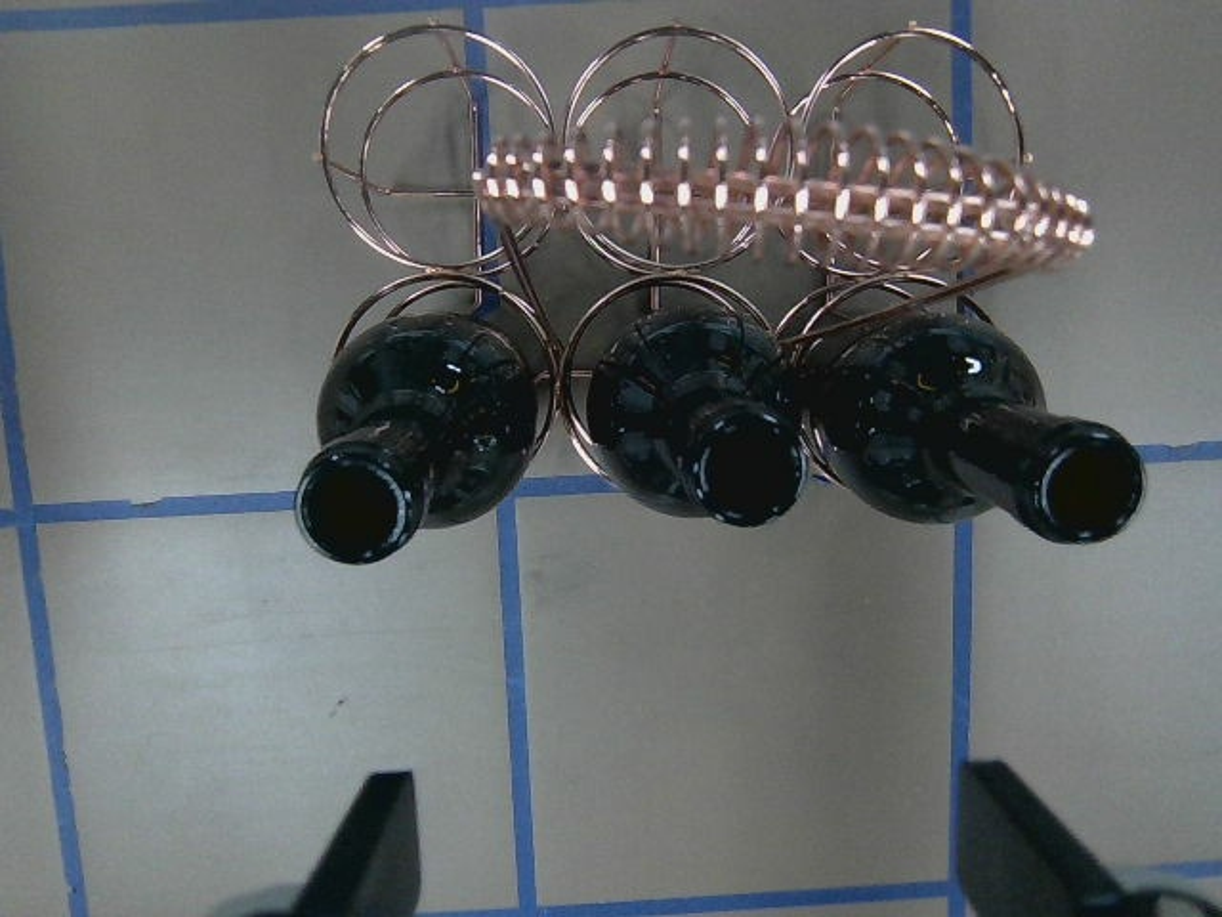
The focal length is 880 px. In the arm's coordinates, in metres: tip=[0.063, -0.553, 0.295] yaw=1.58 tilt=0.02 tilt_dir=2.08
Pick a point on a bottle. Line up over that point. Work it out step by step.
Bottle: at (426, 402)
Spot straight below the gripper: (629, 524)
Offset right in the picture ~ -0.063 m
Offset up in the picture ~ 0.069 m
Picture right, in the arm's axes = (cos(yaw), sin(yaw)) = (cos(1.58), sin(1.58)) = (-0.009, 1.000)
Picture up, in the arm's axes = (-sin(yaw), cos(yaw)) = (-1.000, -0.009)
Move = offset right * picture right + offset up * picture up = -0.063 * (-0.009, 1.000) + 0.069 * (-1.000, -0.009) = (-0.068, -0.064) m
New position = tip + move = (0.063, -0.553) + (-0.068, -0.064) = (-0.005, -0.617) m
Distance to move = sqrt((-0.068)**2 + (-0.064)**2) = 0.093 m
Lined up before the move (within 0.02 m)? 0.093 >= 0.02, so no
